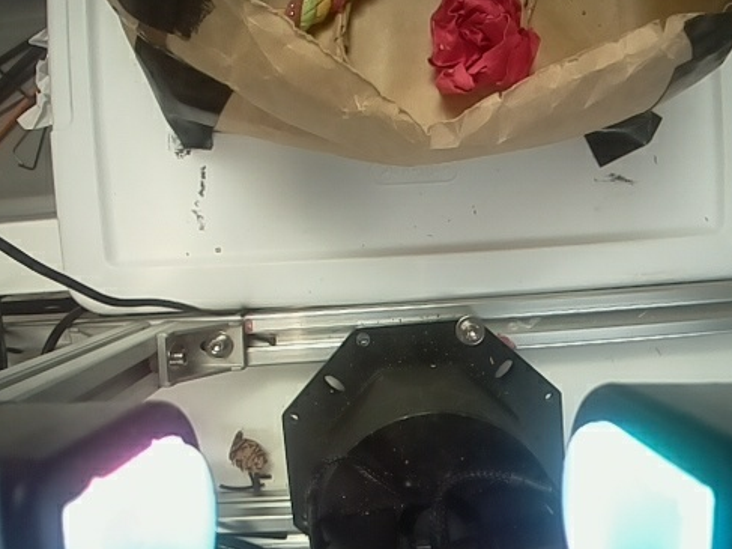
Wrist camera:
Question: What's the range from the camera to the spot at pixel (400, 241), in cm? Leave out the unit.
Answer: 29.2

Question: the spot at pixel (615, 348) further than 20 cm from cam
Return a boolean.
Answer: True

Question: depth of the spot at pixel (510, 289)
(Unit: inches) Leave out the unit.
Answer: 11.5

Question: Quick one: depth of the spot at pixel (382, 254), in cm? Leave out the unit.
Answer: 29.3

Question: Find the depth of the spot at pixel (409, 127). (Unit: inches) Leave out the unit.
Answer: 5.9

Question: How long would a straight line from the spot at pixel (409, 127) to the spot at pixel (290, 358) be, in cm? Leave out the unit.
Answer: 19.2

